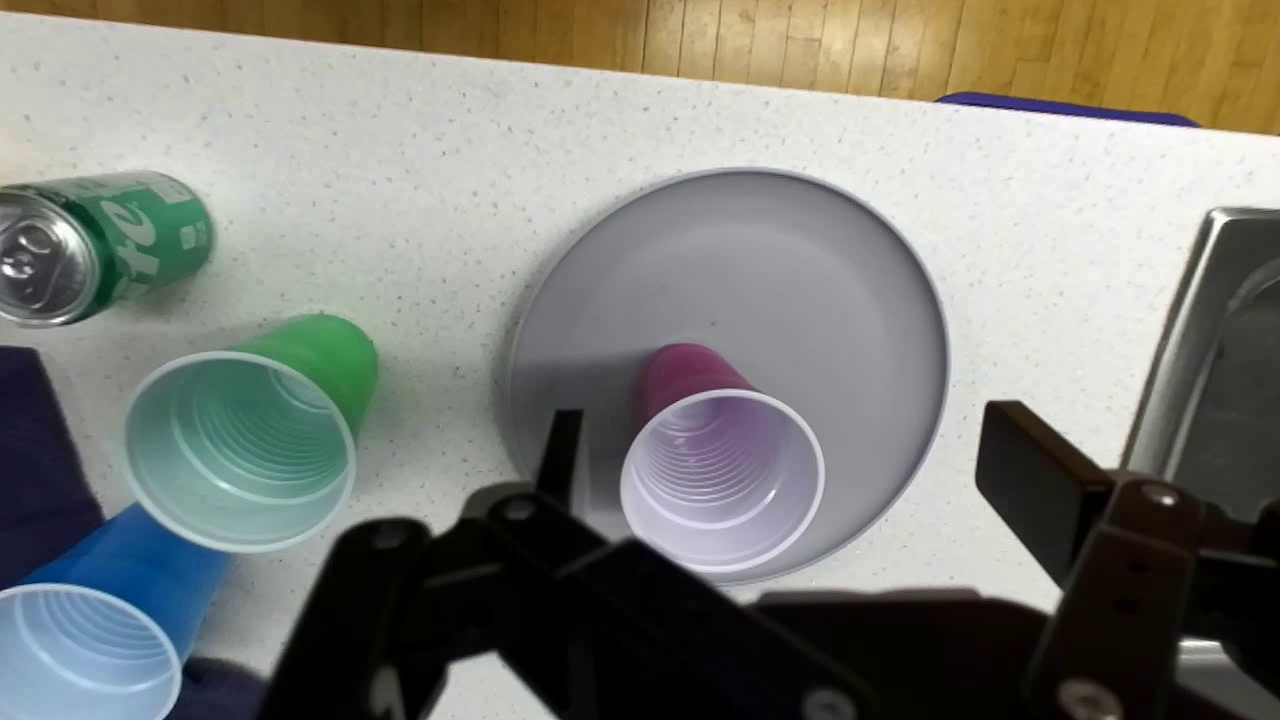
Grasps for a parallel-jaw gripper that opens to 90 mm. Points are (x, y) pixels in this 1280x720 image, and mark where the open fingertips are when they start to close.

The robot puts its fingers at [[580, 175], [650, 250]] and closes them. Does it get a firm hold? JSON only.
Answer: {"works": true}

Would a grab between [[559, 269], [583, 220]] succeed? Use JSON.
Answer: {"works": false, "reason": "too_narrow"}

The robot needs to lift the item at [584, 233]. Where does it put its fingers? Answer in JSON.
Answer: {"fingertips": [[550, 225], [591, 263]]}

